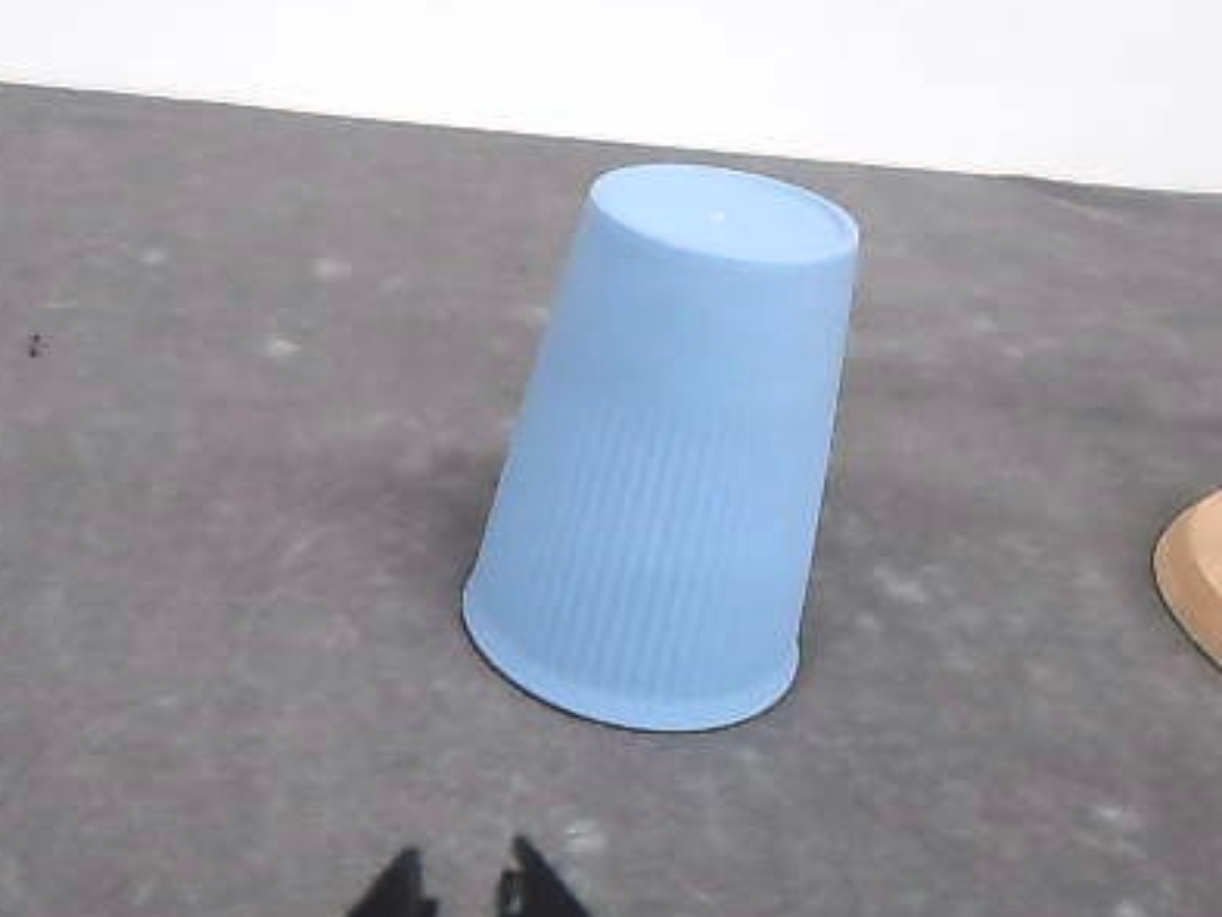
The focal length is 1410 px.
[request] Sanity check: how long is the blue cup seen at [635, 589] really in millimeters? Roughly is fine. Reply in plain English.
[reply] I'd put the blue cup seen at [635, 589] at 127 mm.
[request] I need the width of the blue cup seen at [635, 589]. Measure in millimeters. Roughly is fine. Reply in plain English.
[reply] 69 mm
